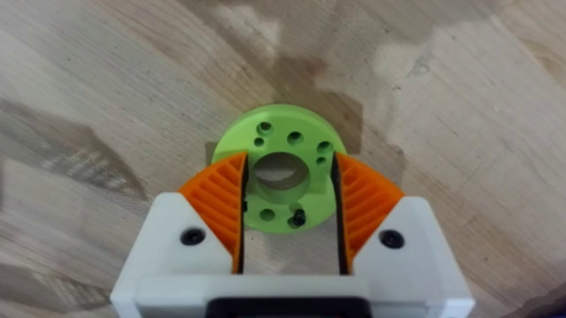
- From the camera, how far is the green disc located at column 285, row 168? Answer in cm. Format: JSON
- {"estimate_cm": 22.2}
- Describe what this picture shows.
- A white gripper with orange fingers is positioned around a lime-green disc with several holes, above a wooden surface.
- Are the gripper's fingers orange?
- Yes, the fingers are orange.
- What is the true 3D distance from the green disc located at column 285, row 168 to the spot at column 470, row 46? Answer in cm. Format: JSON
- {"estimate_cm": 13.7}
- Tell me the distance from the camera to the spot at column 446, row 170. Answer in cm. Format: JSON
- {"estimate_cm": 22.7}
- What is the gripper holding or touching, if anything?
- A lime-green disc with holes
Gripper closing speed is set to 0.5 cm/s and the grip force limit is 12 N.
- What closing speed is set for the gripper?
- 0.5 cm/s
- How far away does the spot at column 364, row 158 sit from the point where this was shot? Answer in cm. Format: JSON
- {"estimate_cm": 22.2}
